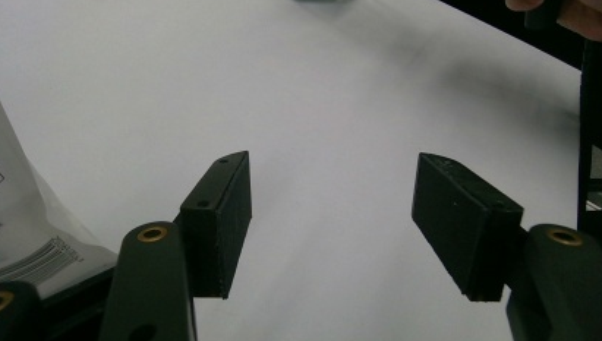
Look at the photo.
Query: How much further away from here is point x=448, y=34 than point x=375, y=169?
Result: Estimated 14.7 cm.
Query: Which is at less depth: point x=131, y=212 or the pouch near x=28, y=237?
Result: That would be the pouch near x=28, y=237.
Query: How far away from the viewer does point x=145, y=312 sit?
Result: About 5.2 cm.
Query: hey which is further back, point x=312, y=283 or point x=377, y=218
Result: It's point x=377, y=218.
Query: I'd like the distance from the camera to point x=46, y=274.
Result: Depth: 14.1 cm.
